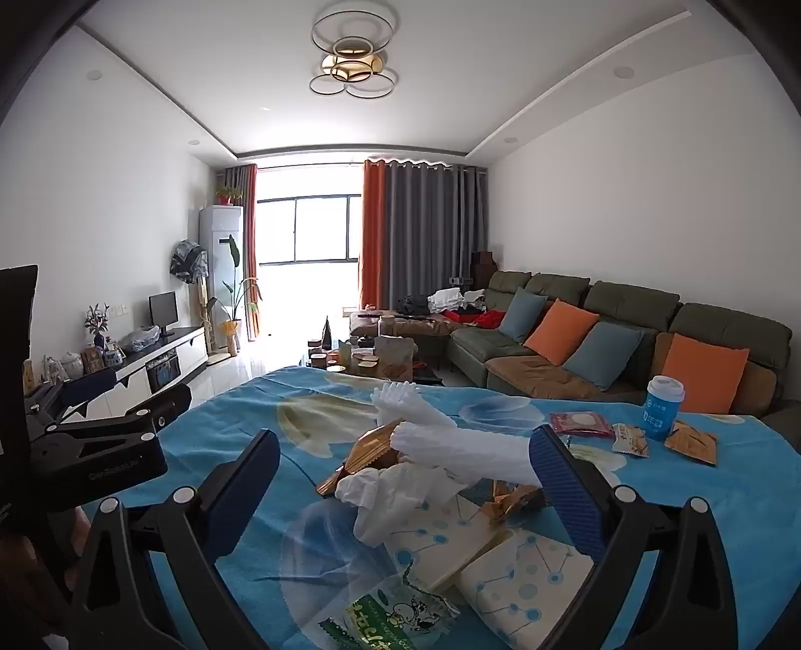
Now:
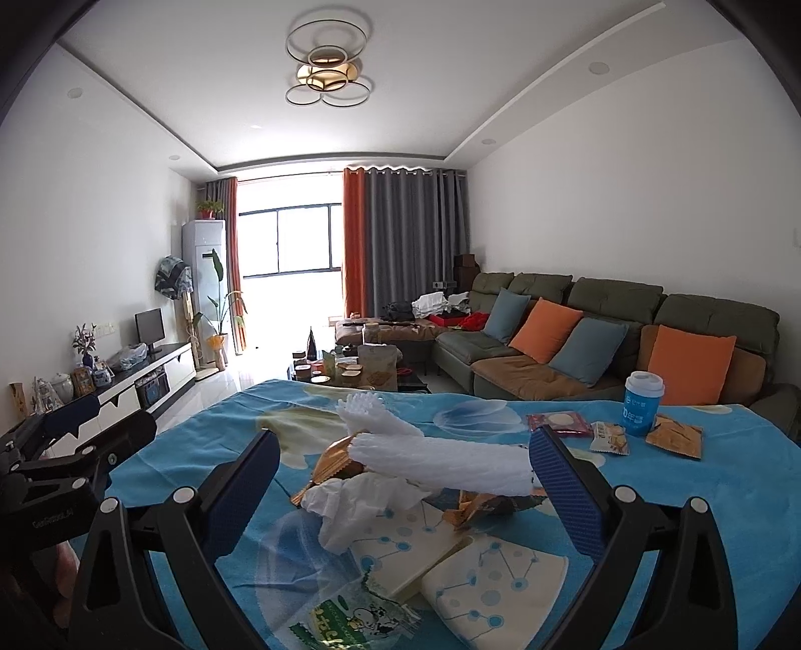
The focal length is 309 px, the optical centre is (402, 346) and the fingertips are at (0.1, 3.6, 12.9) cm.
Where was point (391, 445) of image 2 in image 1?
[430, 435]
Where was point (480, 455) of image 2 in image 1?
[517, 448]
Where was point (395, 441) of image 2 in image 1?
[433, 431]
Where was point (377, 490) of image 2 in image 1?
[415, 481]
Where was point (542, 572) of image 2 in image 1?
[575, 567]
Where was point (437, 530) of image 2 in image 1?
[472, 523]
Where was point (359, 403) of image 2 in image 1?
[394, 392]
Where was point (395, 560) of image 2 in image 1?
[432, 553]
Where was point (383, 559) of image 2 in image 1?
[421, 552]
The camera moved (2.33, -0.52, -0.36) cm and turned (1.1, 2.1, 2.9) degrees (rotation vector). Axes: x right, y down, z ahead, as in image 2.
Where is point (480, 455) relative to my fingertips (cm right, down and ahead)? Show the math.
Match in image 1: (517, 448)
Lens distortion: too large to triangulate
Estimated depth ≈ 18.2 cm
Right of the camera ≈ 4.9 cm
Down from the camera ≈ 6.9 cm
From the fingertips = (right, down, depth) - fingertips = (4.9, 6.9, 18.2) - (0.1, 3.6, 12.9) = (4.8, 3.3, 5.3) cm
Between the fingers? no
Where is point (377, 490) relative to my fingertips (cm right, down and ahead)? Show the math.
Match in image 1: (415, 481)
Lens distortion: too large to triangulate
Estimated depth ≈ 19.2 cm
Right of the camera ≈ -1.7 cm
Down from the camera ≈ 9.8 cm
From the fingertips = (right, down, depth) - fingertips = (-1.7, 9.8, 19.2) - (0.1, 3.6, 12.9) = (-1.8, 6.2, 6.3) cm
Between the fingers? no
